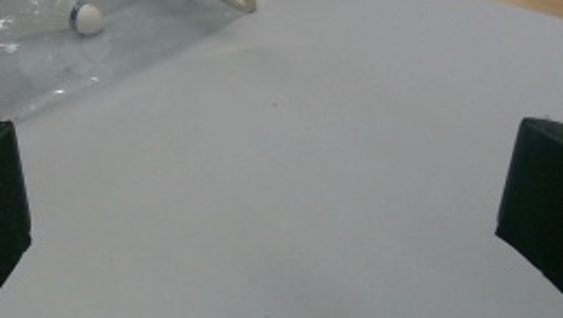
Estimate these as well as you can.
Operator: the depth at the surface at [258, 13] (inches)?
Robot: 15.9in
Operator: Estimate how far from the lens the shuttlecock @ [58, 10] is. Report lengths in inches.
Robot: 17.5in
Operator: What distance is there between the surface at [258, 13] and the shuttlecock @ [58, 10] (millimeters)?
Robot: 204mm
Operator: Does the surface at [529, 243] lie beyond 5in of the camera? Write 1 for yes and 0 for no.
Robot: 0
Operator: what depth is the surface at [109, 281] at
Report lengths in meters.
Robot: 0.223m
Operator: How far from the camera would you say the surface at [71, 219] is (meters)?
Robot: 0.252m
